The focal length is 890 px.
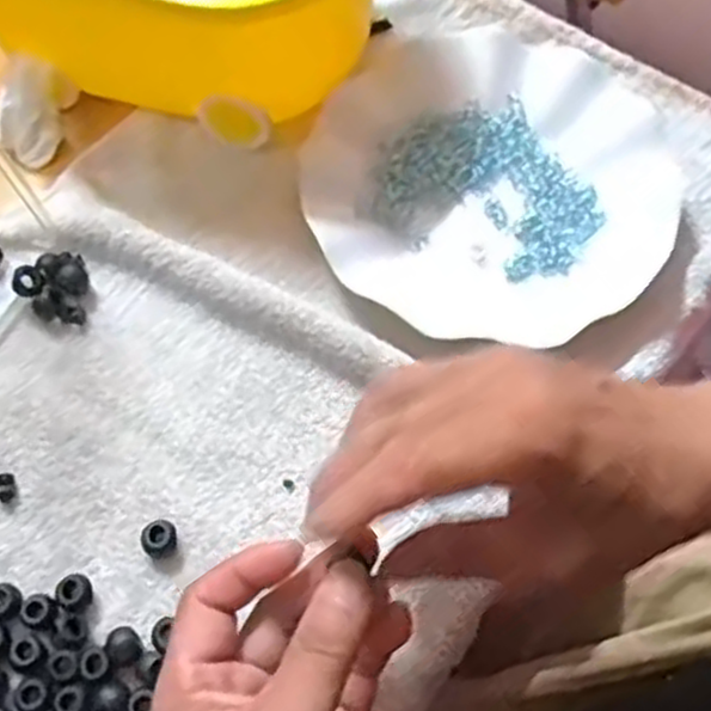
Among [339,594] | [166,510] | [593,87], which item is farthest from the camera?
[593,87]

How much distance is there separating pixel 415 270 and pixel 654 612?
0.198 m

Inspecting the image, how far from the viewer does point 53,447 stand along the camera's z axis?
0.409m

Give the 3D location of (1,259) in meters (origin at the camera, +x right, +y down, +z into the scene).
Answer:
(-0.179, -0.049, 0.446)

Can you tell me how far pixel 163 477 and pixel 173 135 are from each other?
0.194 meters

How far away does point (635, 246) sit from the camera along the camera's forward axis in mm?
445

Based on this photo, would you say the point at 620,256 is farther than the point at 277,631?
Yes

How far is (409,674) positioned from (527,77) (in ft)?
1.038

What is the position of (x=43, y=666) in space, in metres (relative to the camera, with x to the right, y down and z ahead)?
(-0.127, 0.127, 0.358)

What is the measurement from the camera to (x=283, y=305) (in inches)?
16.78

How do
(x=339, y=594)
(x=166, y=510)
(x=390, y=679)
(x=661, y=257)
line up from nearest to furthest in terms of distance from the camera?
1. (x=339, y=594)
2. (x=390, y=679)
3. (x=166, y=510)
4. (x=661, y=257)

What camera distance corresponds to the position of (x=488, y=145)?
1.574ft

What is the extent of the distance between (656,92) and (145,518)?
1.174 feet

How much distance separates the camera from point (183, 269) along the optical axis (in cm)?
43.7

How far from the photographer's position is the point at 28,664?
0.359 metres

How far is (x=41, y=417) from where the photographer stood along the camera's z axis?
41.6cm

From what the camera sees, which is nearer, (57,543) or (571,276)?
(57,543)

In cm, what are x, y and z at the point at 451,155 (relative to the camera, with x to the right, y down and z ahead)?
(5.0, -10.5, 47.4)

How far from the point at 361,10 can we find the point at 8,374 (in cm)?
27.8

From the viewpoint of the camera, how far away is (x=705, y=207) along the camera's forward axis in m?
0.473

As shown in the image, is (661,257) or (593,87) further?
(593,87)

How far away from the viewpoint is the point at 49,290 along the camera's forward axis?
1.423ft
